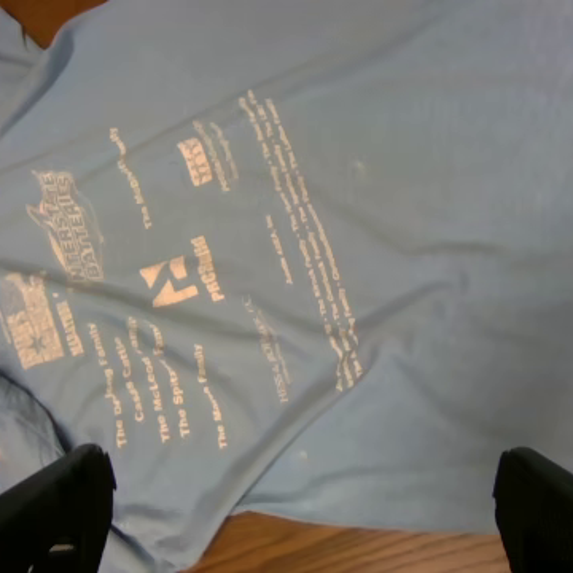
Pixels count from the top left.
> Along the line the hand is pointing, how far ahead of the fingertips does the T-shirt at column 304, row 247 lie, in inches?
About 11.3 inches
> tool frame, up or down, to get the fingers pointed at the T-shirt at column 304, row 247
Down
